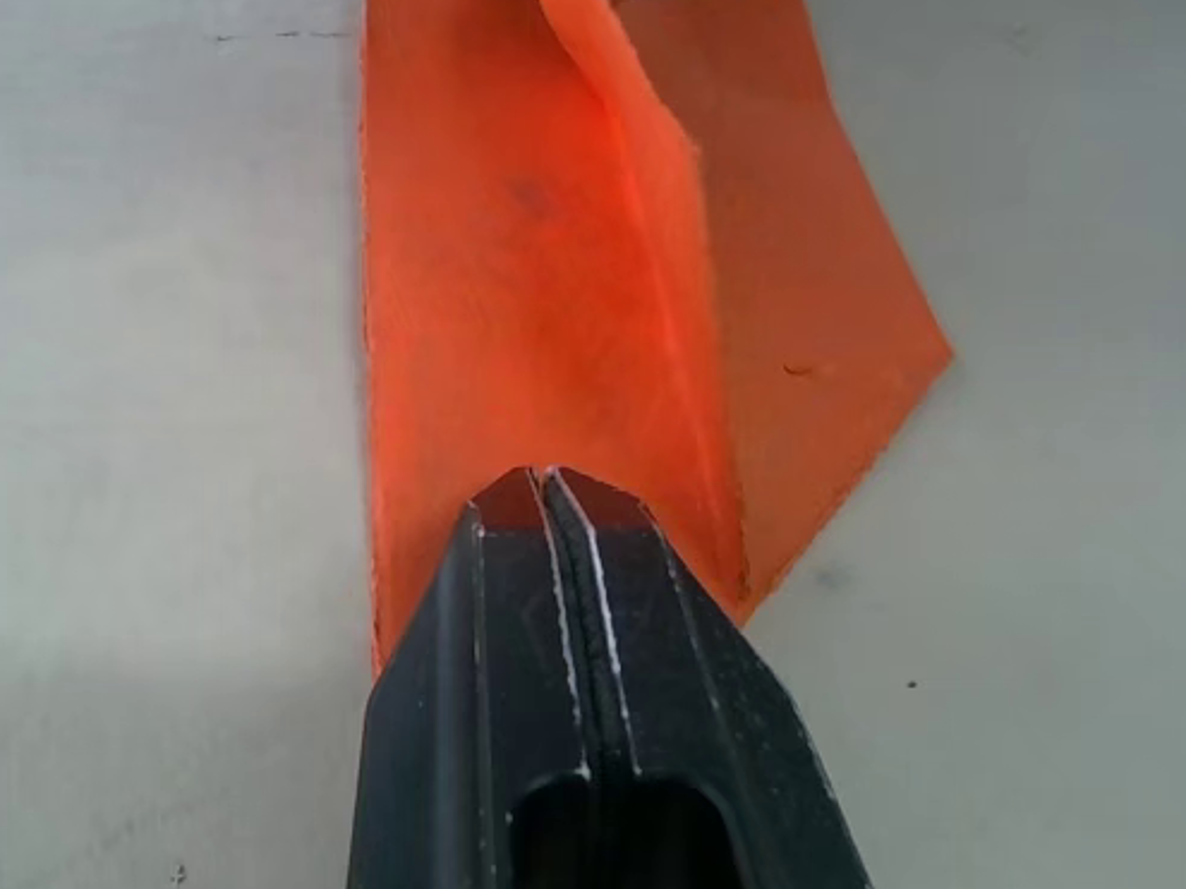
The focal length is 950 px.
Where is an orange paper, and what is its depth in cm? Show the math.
Pixel: (640, 281)
Opposite edges: (364, 282), (907, 267)
Apparent size = √((907 − 364)² + (282 − 267)²) = 543 px
True size ≈ 7.2 cm
Depth = focal length × true size ÷ apparent size = 950 × 7.2 ÷ 543 = 12.6 cm
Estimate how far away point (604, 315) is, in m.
0.117
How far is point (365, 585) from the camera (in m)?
0.104
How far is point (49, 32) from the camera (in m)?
0.159
